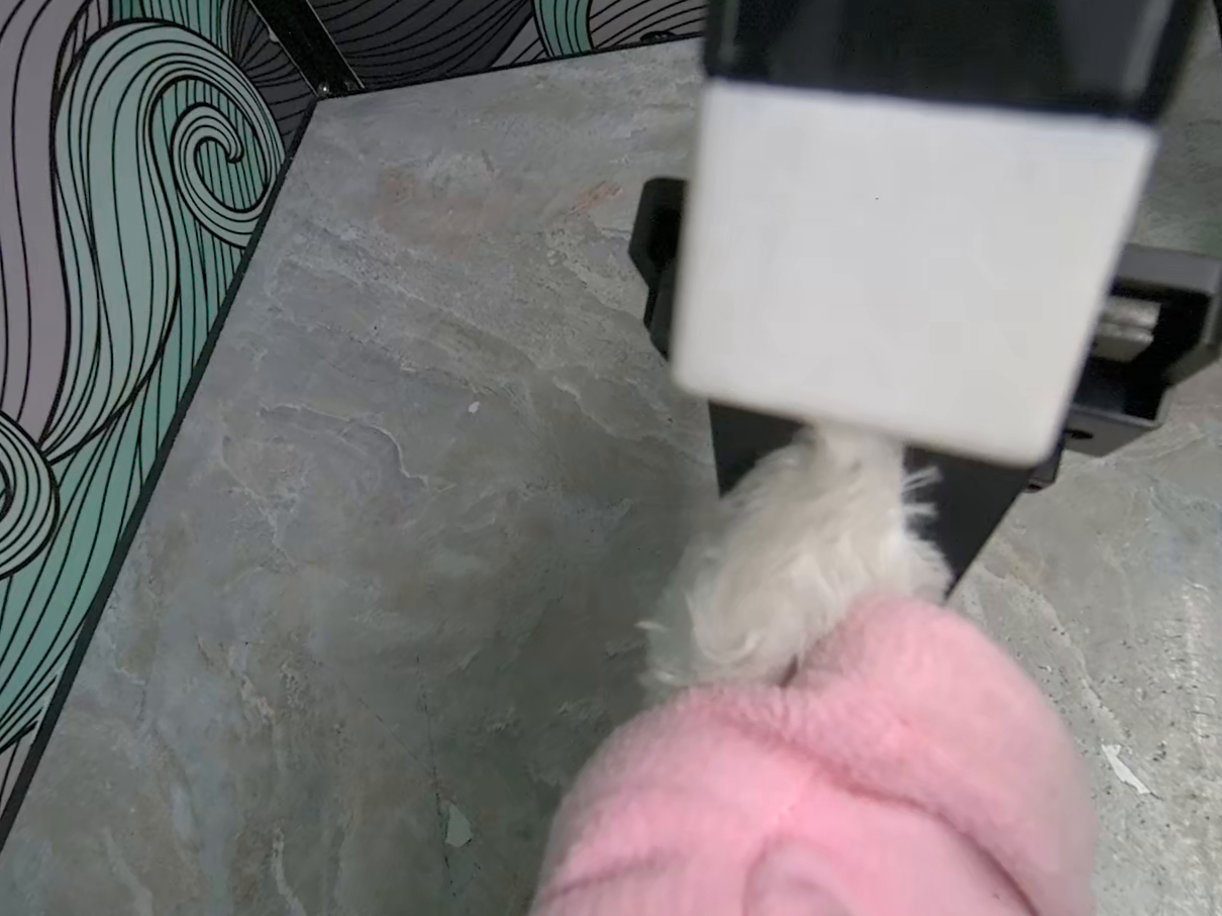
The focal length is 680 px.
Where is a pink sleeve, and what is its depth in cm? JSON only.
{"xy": [847, 824], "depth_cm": 9.2}
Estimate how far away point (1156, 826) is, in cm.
28.3
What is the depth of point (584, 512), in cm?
40.4
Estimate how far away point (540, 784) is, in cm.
35.2
